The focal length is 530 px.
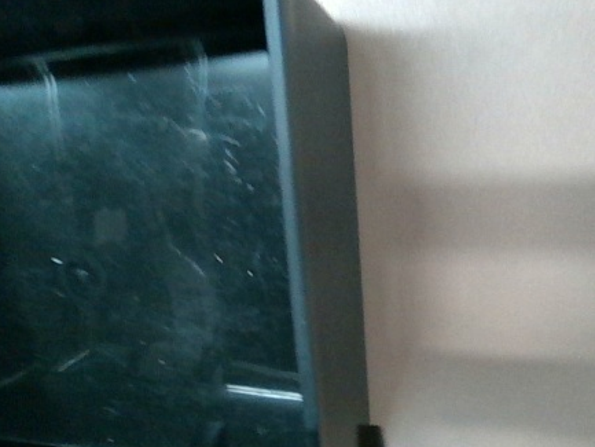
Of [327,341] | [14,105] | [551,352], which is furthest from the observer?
[14,105]

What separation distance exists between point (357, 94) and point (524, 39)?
2.60 inches

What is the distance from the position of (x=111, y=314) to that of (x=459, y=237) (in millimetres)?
185

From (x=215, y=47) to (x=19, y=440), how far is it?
268 millimetres

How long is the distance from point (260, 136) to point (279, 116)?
0.111 meters

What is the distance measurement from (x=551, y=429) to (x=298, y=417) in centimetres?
11.9

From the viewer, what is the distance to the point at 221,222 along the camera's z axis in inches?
9.97

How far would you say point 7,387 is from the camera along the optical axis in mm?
325

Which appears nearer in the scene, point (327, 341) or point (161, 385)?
point (327, 341)

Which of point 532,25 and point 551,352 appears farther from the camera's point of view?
point 551,352

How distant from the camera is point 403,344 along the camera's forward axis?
0.238m

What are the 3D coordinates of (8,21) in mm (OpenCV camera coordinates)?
(-102, -72, 200)

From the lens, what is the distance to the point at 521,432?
22.8cm

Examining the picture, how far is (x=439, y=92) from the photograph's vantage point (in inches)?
8.33

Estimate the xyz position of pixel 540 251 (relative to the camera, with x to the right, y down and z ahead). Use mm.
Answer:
(99, 11, 210)

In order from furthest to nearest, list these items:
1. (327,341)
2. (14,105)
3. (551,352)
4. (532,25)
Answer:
1. (14,105)
2. (551,352)
3. (532,25)
4. (327,341)

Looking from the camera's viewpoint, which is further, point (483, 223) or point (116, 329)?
point (116, 329)

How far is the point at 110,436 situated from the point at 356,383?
6.83 inches

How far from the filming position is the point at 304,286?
0.137 meters

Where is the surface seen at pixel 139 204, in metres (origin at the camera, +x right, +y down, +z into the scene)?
(-0.077, -0.009, 0.266)

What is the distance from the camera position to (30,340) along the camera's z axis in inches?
12.21

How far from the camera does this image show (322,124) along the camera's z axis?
16.3cm

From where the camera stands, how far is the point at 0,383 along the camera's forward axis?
1.069ft
